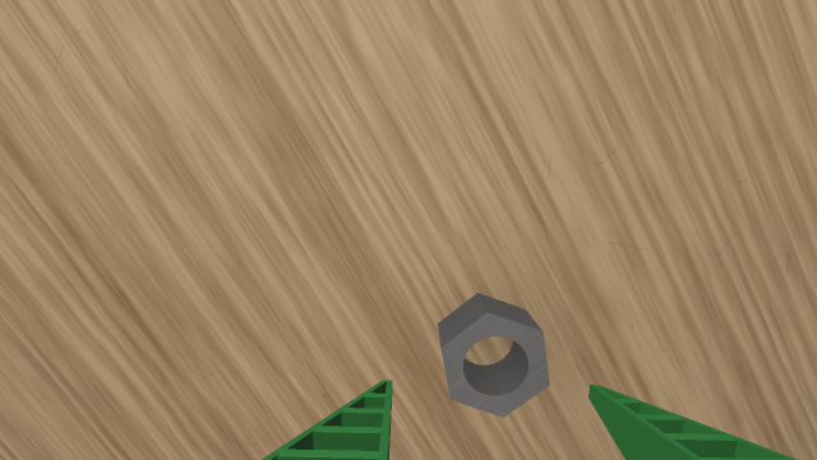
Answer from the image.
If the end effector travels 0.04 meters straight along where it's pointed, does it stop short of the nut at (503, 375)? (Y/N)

N

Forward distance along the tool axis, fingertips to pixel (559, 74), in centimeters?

3.5 centimeters

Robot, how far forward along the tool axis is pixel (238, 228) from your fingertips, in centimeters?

4.0 centimeters

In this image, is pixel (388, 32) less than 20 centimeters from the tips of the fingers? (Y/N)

Y

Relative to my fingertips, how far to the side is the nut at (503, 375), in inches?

Right by 0.5 inches

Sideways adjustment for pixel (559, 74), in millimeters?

Right by 31 millimeters

